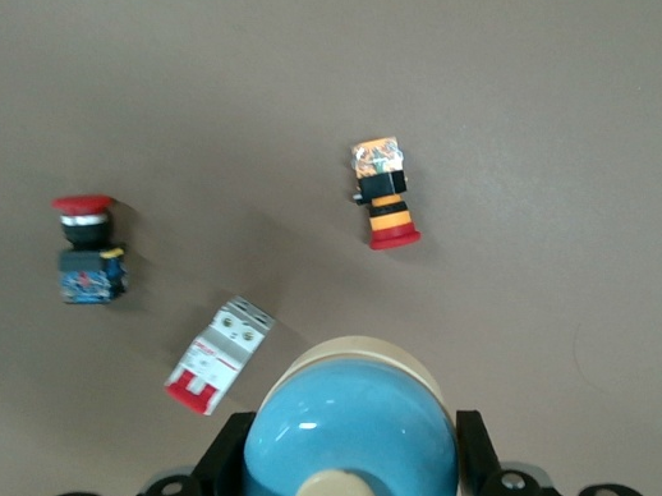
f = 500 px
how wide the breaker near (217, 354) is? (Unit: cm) 3.7
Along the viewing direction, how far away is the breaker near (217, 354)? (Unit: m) 0.328
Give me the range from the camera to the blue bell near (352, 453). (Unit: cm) 11.6
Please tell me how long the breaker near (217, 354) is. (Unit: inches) 3.3
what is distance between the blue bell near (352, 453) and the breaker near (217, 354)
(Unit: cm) 23.8
